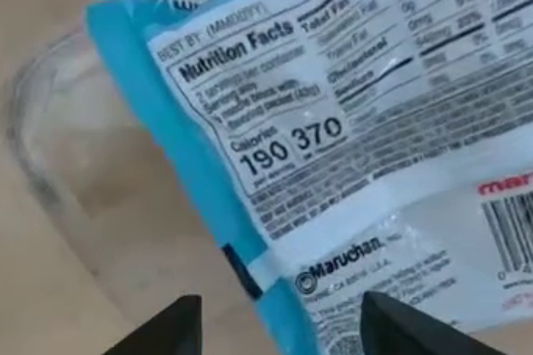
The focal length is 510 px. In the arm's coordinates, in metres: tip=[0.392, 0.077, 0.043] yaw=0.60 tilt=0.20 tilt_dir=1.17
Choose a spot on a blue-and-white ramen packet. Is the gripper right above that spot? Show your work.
Blue-and-white ramen packet: pixel (399, 138)
Spot straight below the gripper: (268, 295)
Offset right in the image ≈ 0.029 m
Offset up in the image ≈ 0.036 m
Image right, in the arm's axes = (cos(yaw), sin(yaw)) = (cos(0.60), sin(0.60)) = (0.825, 0.565)
Image up, in the arm's axes = (-sin(yaw), cos(yaw)) = (-0.565, 0.825)
Move = offset right × image right + offset up × image up = 0.029 × (0.825, 0.565) + 0.036 × (-0.565, 0.825) = (0.004, 0.046) m
Goal = tip + move = (0.392, 0.077) + (0.004, 0.046) = (0.396, 0.123) m
Distance to move = √(0.004² + 0.046²) = 0.046 m
Lined up (within 0.02 m)? 0.046 ≥ 0.02, so no
